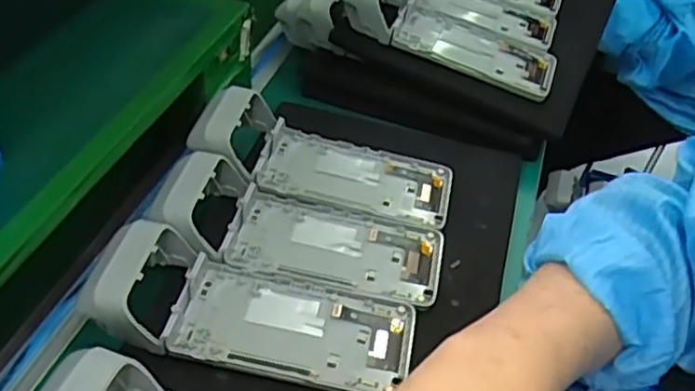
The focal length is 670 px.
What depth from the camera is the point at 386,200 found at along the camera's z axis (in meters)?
0.56

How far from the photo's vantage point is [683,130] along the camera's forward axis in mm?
1081

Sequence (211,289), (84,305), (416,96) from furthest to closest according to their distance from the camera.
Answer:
(416,96) > (211,289) > (84,305)

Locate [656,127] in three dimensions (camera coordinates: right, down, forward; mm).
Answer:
(497, -110, 1073)

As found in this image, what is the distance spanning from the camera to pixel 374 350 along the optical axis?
1.524ft

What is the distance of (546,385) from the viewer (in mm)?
322

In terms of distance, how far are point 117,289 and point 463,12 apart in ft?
1.47

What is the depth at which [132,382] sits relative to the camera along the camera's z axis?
1.291 ft

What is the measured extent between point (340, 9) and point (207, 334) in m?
0.34

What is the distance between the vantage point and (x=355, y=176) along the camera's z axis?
58.0 centimetres

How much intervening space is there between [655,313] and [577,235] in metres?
0.06

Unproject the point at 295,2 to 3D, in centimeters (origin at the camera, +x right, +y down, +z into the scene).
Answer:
(-5.2, -19.4, 66.8)

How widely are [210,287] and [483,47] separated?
0.36 metres

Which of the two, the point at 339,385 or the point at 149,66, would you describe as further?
the point at 149,66

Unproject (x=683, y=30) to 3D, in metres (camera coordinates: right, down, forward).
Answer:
(0.411, -0.202, 0.815)

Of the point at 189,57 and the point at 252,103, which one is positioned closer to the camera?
the point at 189,57

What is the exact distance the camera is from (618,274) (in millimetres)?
364

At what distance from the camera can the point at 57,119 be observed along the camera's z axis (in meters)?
0.47

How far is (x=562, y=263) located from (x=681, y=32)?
579mm

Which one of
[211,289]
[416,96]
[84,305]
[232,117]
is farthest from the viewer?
[416,96]

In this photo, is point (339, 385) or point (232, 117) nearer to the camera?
point (339, 385)

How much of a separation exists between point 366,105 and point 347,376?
0.28m

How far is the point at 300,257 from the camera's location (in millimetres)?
514
